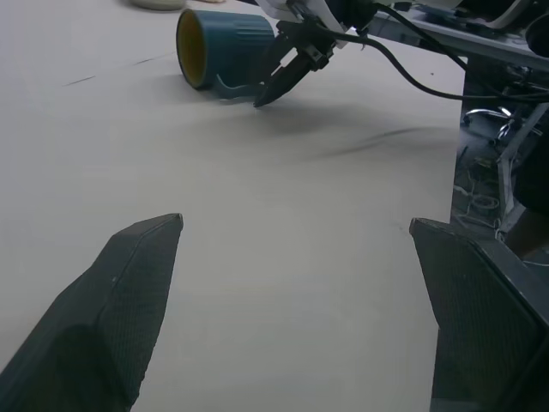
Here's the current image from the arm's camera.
<question>Which is nearer to us in this shot, point (238, 71) or point (119, 347)? Tell me briefly.</question>
<answer>Point (119, 347) is nearer.</answer>
<question>nearer the camera? point (478, 253) or point (432, 194)
Tell me briefly.</question>
<answer>Point (478, 253) is closer.</answer>
<question>How far apart are point (442, 126) and point (459, 290) in real space, point to point? Tell me briefly.</question>
<answer>Roughly 36.5cm in a straight line.</answer>
<question>Work out how far point (489, 256) is from the camera's viewpoint. Tell me briefly.</question>
<answer>Around 6.9cm.</answer>
<question>Work out how far point (459, 290) is from the camera's viewpoint. Tell me briefly.</question>
<answer>It's roughly 7.6cm from the lens.</answer>
<question>At what distance from the camera does point (442, 126) appear? Tell me briefly.</question>
<answer>About 38.8cm.</answer>
<question>So how far is point (238, 71) from point (432, 194)? Tell me briefly.</question>
<answer>It's about 21.9cm.</answer>
